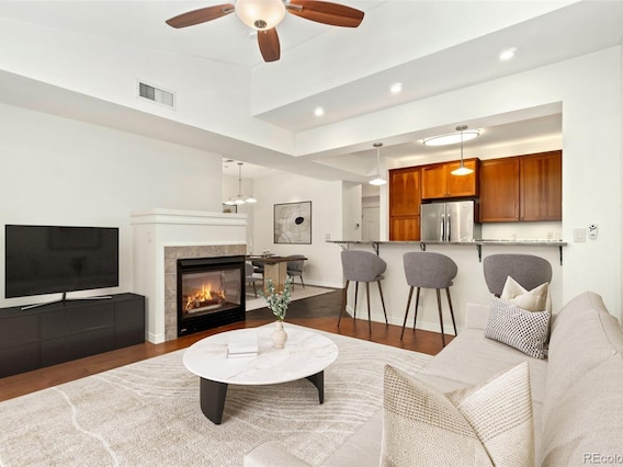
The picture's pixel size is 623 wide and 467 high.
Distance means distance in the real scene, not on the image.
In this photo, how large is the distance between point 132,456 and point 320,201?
6679 mm

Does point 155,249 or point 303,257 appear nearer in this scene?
point 155,249

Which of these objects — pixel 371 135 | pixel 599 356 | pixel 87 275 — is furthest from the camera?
pixel 371 135

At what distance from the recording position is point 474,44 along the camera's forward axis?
274 cm

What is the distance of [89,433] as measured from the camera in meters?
1.98

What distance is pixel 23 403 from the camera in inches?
91.1

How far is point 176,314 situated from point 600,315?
3751 mm

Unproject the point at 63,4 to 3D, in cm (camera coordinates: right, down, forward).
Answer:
(-190, -175, 258)

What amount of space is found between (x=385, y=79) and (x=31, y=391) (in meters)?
3.97

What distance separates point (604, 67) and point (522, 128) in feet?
7.29

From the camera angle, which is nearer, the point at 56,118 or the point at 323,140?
the point at 56,118

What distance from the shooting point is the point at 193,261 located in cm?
414

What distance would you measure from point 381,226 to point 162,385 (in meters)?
5.14

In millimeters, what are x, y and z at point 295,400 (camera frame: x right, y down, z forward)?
(-112, 1159, 2381)

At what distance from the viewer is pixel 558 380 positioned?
1.14 metres

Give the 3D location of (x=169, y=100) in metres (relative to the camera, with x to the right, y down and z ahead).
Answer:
(-1.48, -1.39, 3.55)

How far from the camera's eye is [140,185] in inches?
167

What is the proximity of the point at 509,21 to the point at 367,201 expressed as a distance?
6.68 metres

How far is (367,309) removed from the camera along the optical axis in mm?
4646

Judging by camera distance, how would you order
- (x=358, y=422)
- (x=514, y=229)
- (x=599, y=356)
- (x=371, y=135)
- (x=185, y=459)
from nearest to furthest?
(x=599, y=356)
(x=185, y=459)
(x=358, y=422)
(x=371, y=135)
(x=514, y=229)

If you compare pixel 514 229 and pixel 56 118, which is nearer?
pixel 56 118

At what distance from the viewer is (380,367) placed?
3.02 m

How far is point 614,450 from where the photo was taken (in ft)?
2.06
